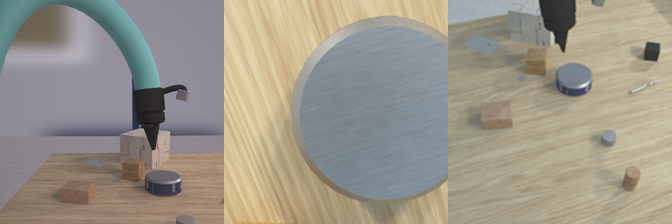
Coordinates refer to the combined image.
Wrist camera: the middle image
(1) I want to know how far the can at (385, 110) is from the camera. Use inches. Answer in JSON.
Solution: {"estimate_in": 6.9}
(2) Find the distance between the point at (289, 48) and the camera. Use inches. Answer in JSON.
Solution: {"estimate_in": 8.1}
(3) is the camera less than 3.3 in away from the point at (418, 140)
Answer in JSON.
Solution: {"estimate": false}
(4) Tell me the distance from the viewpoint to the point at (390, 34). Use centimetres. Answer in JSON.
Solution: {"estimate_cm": 16.9}
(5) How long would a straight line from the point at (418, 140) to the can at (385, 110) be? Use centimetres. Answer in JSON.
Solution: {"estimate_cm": 2.1}
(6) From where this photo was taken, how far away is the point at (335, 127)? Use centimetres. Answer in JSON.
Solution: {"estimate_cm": 17.6}
